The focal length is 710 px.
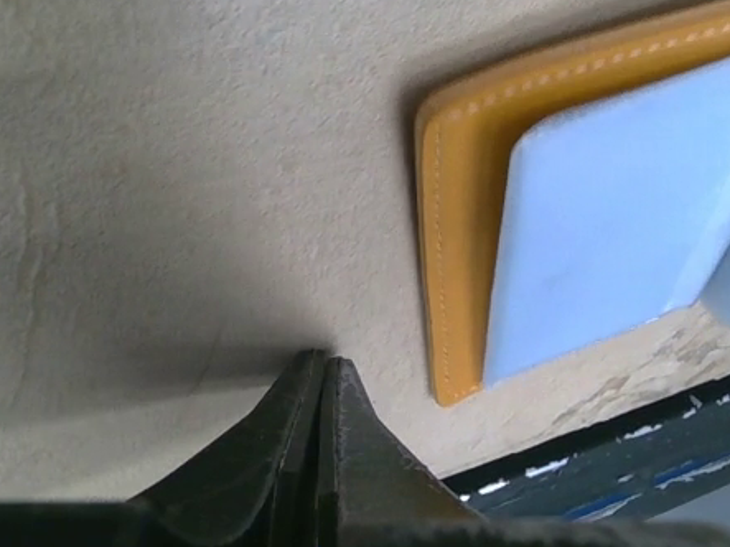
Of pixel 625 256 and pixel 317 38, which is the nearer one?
pixel 317 38

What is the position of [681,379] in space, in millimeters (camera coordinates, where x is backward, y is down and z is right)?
(-260, 39, 116)

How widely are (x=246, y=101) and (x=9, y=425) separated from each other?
7.5 centimetres

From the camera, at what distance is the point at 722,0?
0.111m

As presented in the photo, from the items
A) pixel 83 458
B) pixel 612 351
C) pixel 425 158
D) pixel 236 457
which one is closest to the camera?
pixel 236 457

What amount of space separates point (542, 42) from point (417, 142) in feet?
0.082

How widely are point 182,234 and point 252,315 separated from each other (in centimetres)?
2.6

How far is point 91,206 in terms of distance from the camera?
0.321 feet

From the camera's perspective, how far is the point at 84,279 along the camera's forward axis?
0.107 meters

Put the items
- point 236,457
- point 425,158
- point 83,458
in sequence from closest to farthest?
point 236,457 → point 425,158 → point 83,458

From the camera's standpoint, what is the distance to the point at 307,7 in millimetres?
89

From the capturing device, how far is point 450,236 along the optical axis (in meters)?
0.128

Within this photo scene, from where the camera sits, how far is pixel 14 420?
125 mm

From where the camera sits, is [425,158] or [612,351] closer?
[425,158]

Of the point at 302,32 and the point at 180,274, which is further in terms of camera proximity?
the point at 180,274

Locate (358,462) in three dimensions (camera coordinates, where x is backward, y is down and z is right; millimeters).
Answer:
(-88, 23, -1)

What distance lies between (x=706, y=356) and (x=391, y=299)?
161 millimetres

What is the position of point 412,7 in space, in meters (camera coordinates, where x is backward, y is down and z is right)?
(-0.095, -0.036, 0.006)

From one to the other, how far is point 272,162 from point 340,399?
0.126 feet

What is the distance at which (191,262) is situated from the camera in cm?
11.4

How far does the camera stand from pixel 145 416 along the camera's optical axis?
5.50 inches

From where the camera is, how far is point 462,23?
0.101m
